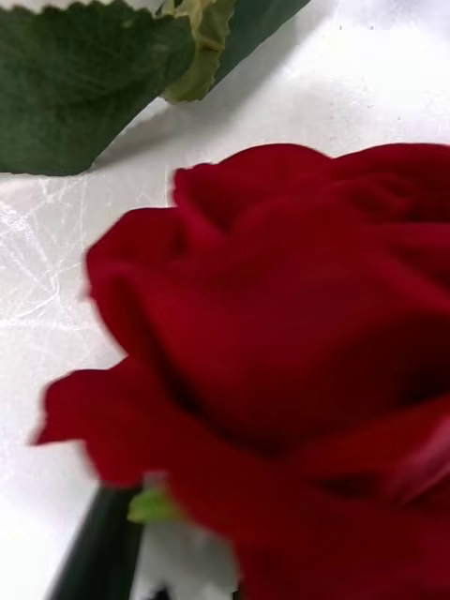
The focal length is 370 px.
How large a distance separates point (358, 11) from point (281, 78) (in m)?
0.025

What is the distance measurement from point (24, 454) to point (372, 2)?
0.144 meters

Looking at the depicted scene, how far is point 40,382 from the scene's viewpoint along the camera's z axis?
0.310 ft

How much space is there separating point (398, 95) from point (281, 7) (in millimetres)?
36

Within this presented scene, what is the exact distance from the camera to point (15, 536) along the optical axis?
0.310 feet

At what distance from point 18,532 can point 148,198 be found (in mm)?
93

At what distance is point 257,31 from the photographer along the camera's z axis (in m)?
0.082

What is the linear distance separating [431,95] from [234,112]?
0.051m

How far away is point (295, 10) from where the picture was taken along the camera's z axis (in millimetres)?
84

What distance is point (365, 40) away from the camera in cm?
9.0

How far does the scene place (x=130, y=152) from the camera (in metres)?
0.090

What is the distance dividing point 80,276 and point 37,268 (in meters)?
0.011

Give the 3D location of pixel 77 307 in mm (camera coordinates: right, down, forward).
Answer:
(-37, 2, 94)

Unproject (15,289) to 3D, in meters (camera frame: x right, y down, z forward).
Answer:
(-0.053, -0.003, 0.092)

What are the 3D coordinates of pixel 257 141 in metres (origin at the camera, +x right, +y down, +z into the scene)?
(0.009, -0.040, 0.092)

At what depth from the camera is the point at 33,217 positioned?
0.296ft

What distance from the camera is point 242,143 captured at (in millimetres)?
92

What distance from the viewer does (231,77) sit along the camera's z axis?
0.089m
